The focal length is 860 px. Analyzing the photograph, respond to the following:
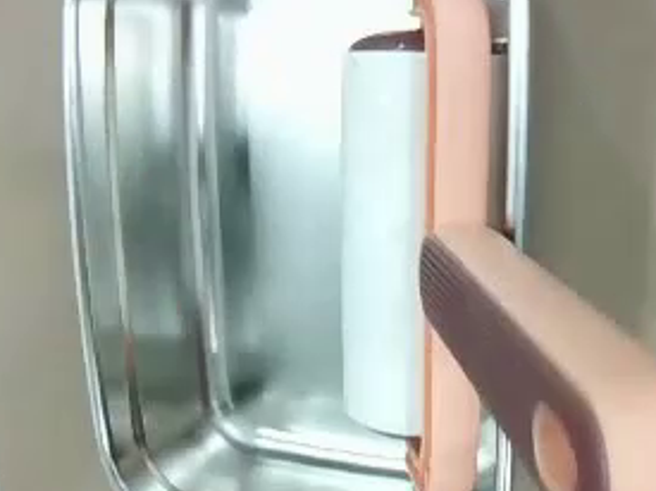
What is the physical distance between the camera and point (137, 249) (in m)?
0.263

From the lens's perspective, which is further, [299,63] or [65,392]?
[65,392]

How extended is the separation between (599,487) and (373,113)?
13.5 centimetres

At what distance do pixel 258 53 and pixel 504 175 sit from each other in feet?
0.350

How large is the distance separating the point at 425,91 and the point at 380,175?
0.087ft

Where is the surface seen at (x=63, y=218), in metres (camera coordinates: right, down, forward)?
(-0.100, -0.011, 0.316)

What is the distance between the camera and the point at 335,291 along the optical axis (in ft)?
0.902

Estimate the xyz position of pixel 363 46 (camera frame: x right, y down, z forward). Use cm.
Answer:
(0.8, -5.0, 21.4)

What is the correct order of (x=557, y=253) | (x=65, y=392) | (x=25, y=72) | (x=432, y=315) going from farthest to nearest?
(x=65, y=392) > (x=25, y=72) > (x=557, y=253) > (x=432, y=315)

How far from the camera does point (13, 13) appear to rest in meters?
0.308

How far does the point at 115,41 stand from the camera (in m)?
0.243

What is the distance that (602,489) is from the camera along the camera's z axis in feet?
0.306

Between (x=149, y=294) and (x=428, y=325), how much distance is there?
102 millimetres

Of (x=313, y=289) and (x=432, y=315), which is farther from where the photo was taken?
(x=313, y=289)

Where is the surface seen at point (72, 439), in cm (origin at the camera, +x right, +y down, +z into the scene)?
(-10.6, 7.7, 33.8)

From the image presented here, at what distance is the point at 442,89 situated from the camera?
0.191 m

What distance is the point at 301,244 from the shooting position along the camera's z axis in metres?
0.277

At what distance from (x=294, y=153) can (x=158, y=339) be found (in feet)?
0.241

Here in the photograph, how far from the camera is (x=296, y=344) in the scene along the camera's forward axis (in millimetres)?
285

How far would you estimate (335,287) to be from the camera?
0.901ft

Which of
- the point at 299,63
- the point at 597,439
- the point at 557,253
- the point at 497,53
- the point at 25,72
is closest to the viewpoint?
the point at 597,439

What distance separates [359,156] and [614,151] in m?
0.073

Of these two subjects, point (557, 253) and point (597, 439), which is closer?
point (597, 439)
